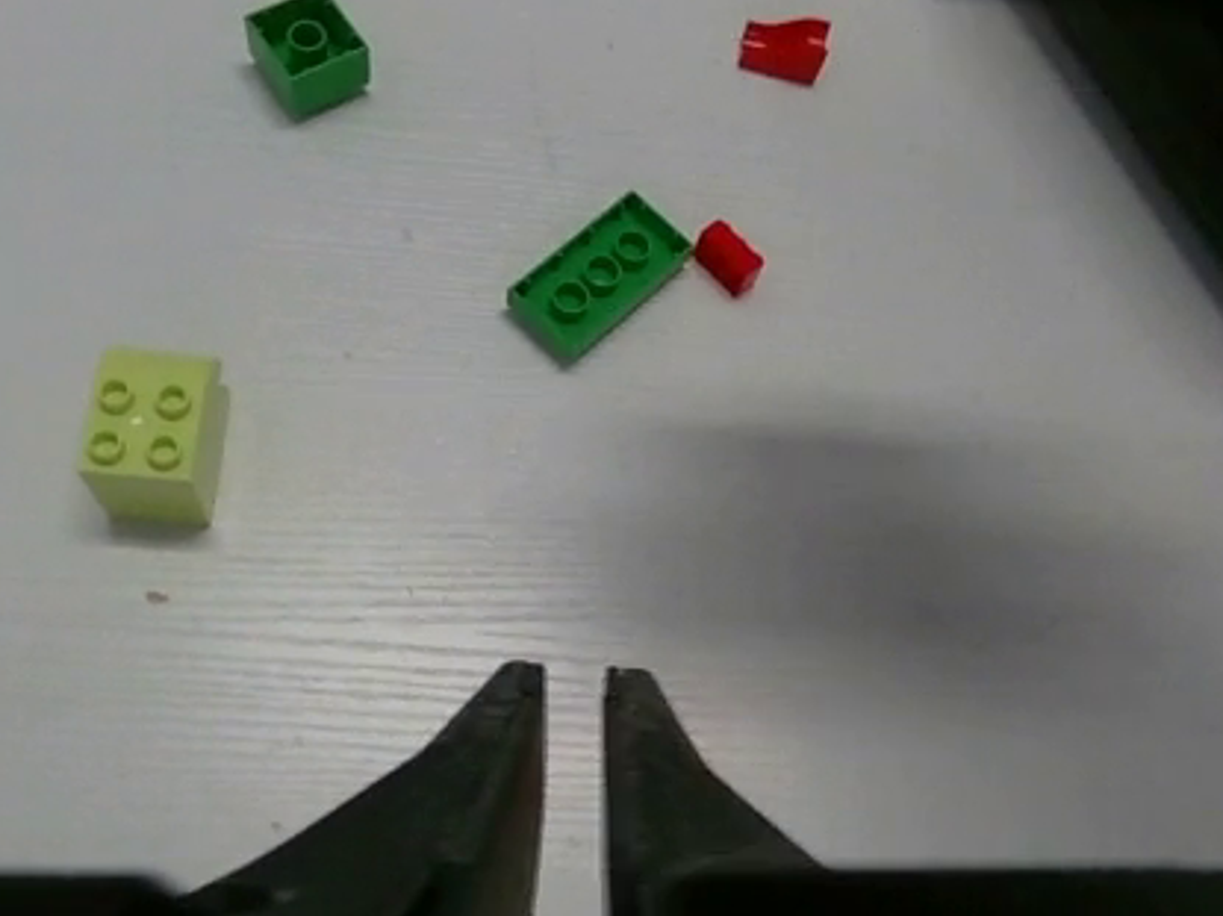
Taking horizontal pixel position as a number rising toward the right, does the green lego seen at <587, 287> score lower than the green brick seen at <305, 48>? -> no
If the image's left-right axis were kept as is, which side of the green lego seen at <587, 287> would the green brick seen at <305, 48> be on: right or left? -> left
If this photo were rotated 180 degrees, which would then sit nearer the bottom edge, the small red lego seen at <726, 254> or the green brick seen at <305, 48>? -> the green brick
